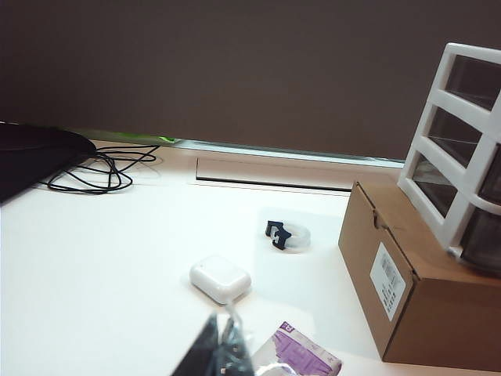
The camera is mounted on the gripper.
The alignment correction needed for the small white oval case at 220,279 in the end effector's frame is 27 millimeters left and 156 millimeters down.
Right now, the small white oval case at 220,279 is 244 millimeters from the gripper tips.
